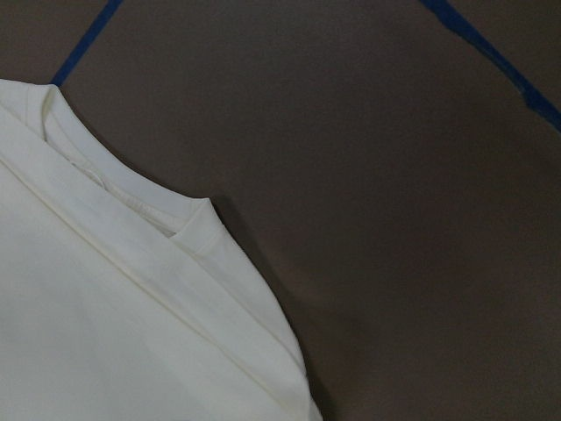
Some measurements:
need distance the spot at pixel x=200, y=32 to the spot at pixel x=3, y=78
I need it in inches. approx. 7.4 in
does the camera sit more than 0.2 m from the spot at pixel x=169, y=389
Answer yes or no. yes
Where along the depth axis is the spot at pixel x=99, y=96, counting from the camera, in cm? approx. 31.2 cm
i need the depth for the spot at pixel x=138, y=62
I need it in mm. approx. 299 mm
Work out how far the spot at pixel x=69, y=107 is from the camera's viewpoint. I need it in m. approx. 0.317 m
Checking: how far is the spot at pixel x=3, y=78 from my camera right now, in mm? approx. 342 mm
